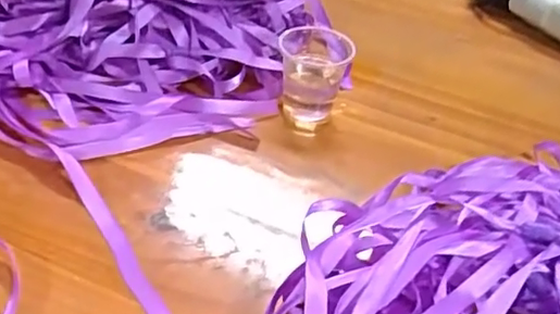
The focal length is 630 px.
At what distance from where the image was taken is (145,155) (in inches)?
15.49

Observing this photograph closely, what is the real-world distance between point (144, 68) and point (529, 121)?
0.283 m

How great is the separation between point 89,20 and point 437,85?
0.267m

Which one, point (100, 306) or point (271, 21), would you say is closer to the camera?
point (100, 306)

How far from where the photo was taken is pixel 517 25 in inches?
22.97

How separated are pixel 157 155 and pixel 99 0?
0.404 feet

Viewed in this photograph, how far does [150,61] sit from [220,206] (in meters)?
0.129

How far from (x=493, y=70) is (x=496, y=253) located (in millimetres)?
266

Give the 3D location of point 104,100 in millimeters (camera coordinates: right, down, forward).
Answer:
(-116, -38, 420)

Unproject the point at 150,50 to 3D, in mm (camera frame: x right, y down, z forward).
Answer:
(-87, -72, 427)

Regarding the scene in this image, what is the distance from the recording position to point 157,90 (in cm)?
42.5

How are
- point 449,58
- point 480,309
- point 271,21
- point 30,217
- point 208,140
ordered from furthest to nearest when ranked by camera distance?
point 449,58, point 271,21, point 208,140, point 30,217, point 480,309

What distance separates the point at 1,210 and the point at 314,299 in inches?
7.24

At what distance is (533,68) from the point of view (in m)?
0.537

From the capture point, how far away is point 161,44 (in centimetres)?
43.1

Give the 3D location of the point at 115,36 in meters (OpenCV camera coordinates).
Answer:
(-0.112, -0.082, 0.430)

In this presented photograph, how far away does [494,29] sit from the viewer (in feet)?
1.940

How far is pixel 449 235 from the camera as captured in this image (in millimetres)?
317

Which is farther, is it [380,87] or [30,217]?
[380,87]

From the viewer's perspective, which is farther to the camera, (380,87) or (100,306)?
(380,87)

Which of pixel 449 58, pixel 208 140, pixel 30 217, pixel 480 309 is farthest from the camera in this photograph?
pixel 449 58

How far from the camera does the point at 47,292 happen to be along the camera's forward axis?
0.310 metres

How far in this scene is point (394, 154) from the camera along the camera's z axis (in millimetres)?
428
